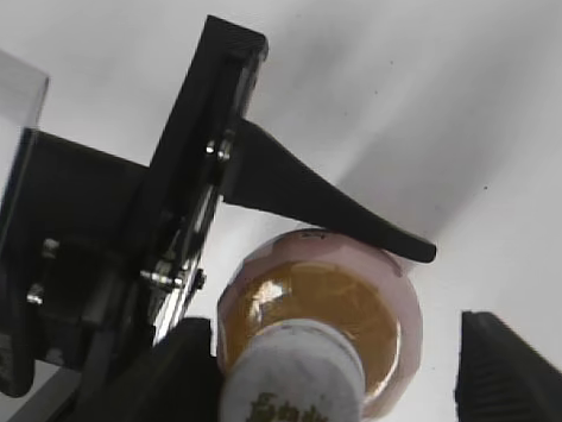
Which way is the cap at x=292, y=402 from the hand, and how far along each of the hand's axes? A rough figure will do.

Left by 1 cm, then down by 1 cm, then back by 0 cm

